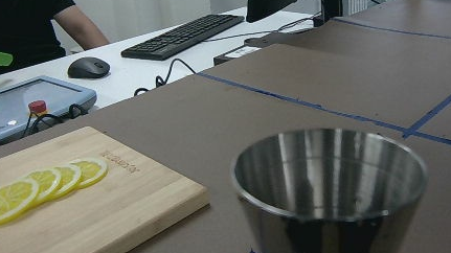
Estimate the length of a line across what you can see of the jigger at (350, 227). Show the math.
Real span: about 3.7 cm
Edges: (251, 227), (407, 227)
Span in the image = 407 - 251 = 156 px
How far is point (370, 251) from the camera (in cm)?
11.0
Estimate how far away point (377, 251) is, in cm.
11.1
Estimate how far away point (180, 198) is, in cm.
44.7
